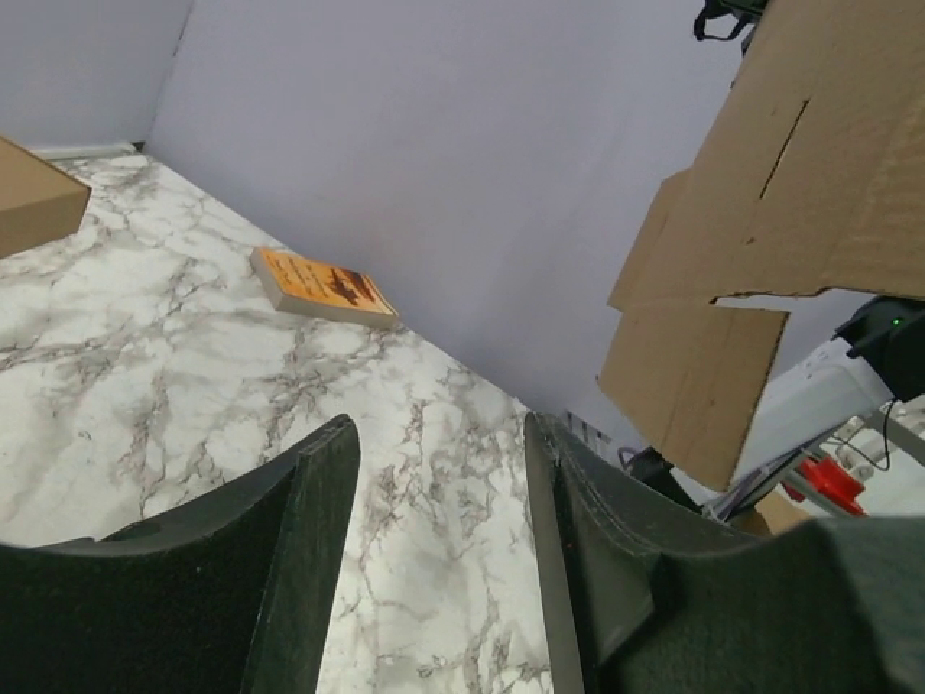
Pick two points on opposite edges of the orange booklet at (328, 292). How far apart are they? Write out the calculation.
Actual size ≈ 18.8 cm
Edges: (257, 274), (394, 310)
Apparent size = √((394 − 257)² + (310 − 274)²) = 142 px
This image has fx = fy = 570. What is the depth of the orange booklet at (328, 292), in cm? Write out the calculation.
Distance = focal length × actual size ÷ apparent size = 570 × 18.8 ÷ 142 = 75.5 cm
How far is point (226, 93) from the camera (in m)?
0.782
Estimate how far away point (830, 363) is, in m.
0.495
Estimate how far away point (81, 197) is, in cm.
53.3
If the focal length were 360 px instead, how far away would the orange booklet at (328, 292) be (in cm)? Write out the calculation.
Distance = focal length × actual size ÷ apparent size = 360 × 18.8 ÷ 142 = 47.7 cm
